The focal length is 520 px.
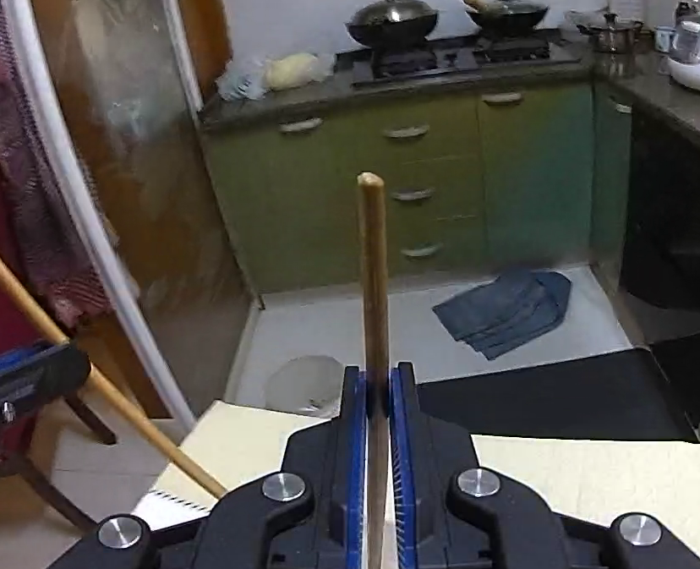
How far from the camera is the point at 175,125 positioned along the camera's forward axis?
1.46 m

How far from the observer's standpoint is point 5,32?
2.947ft

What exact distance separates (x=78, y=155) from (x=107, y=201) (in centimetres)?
13.9

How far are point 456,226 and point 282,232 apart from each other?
607mm

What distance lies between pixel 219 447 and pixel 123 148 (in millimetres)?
873

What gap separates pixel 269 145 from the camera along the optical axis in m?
1.63

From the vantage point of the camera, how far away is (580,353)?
1.53 m

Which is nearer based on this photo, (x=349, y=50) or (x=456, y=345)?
(x=456, y=345)

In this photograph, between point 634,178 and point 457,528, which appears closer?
point 457,528

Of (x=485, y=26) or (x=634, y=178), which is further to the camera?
(x=485, y=26)

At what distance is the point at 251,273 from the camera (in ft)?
6.39

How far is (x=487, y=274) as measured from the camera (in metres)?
1.89

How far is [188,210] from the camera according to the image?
150.6 cm

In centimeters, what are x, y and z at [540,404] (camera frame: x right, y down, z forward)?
(54.3, 34.9, 140.1)

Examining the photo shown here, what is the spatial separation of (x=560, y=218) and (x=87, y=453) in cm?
182.5

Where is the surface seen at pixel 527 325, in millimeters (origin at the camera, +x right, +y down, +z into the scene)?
(595, 143, 1684)

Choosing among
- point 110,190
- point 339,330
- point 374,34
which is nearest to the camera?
point 110,190

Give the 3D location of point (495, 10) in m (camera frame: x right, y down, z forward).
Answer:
(0.476, -0.899, 1.498)

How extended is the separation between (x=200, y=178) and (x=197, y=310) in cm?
43.8

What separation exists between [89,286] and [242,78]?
36.28 inches

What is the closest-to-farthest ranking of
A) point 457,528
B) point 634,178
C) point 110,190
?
1. point 457,528
2. point 110,190
3. point 634,178

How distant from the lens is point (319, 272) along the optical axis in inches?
75.81

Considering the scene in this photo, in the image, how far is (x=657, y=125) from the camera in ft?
3.56
